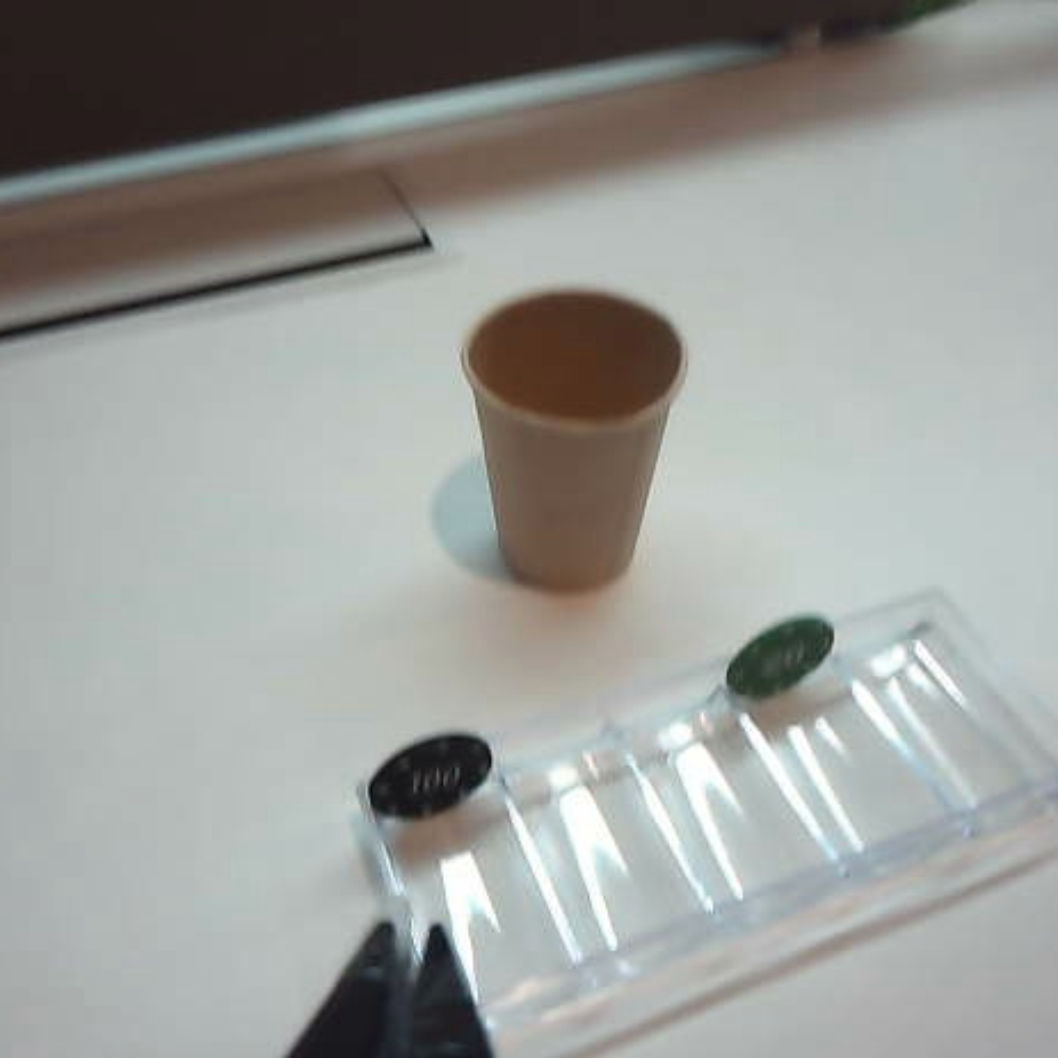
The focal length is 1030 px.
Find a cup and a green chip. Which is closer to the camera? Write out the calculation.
Cup: at (574, 371), depth ~ 37.0 cm
Green chip: at (794, 645), depth ~ 33.3 cm
Depths: 33.3 < 37.0
Answer: green chip
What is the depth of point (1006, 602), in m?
0.380
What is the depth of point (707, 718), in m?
0.347
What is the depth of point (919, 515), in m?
0.411
